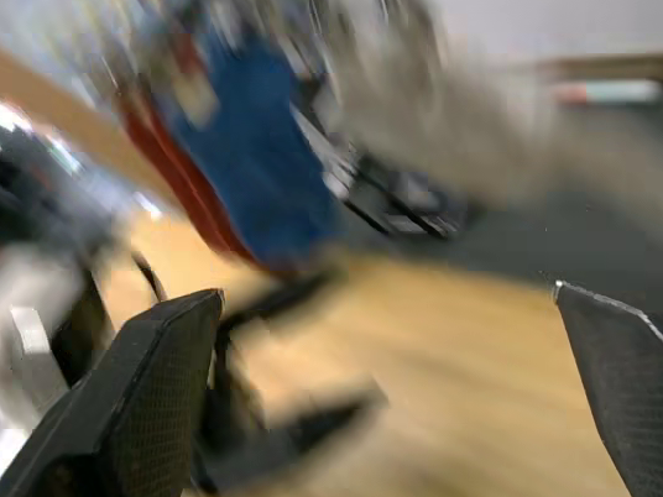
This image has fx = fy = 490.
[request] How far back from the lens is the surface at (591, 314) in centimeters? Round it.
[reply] Its depth is about 9 cm.
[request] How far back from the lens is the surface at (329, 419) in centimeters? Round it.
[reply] Its depth is about 19 cm.
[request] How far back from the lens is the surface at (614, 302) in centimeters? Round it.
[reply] Its depth is about 8 cm.
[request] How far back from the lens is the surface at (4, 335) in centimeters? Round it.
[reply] Its depth is about 17 cm.
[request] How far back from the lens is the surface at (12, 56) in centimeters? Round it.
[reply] Its depth is about 52 cm.
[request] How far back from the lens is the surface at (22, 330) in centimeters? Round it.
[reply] Its depth is about 17 cm.
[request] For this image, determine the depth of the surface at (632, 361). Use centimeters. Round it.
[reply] That's 7 cm.
